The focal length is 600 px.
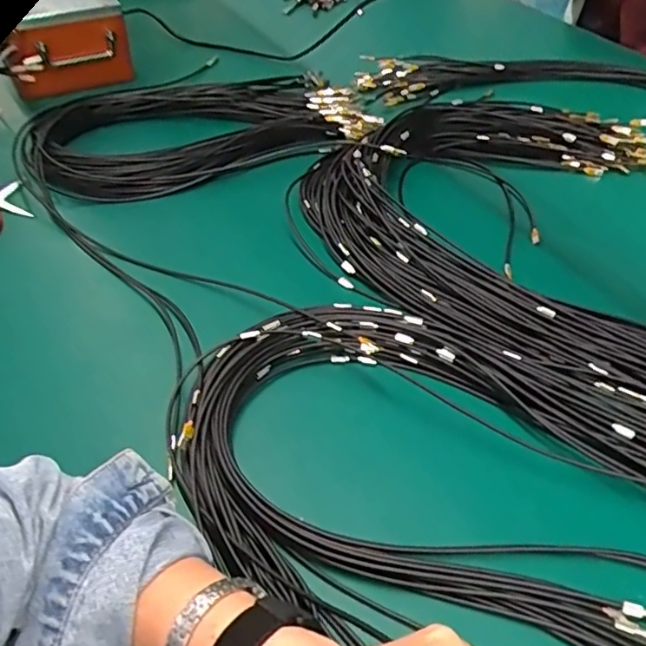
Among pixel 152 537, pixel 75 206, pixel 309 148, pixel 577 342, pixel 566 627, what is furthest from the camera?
pixel 309 148

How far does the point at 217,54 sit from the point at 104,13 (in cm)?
22.4

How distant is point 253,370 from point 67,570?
0.251 meters

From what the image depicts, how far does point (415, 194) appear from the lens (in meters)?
0.781

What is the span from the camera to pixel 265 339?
0.547 m

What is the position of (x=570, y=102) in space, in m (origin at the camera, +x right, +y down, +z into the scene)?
(0.420, -0.374, 1.018)

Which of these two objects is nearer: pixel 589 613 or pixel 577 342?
pixel 589 613

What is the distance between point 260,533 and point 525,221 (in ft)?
1.672

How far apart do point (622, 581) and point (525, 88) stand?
2.773 feet

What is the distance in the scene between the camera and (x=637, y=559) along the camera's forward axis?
0.430m

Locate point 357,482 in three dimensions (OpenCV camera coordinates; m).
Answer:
(0.029, 0.137, 0.516)

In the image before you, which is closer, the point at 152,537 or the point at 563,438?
the point at 152,537

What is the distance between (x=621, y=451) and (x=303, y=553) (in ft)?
0.869

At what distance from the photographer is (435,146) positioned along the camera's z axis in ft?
2.738

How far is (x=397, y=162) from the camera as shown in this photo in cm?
79.4

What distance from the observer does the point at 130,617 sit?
11.93 inches

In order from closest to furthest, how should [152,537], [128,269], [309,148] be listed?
[152,537] < [128,269] < [309,148]

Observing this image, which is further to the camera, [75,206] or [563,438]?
[75,206]

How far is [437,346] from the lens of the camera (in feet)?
1.810

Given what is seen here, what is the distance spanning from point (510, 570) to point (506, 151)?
0.614 metres

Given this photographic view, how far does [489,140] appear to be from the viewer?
2.801 feet

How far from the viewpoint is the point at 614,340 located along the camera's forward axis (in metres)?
0.559

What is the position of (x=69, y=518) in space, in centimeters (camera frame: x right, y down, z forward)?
(-14.1, 10.9, 33.5)
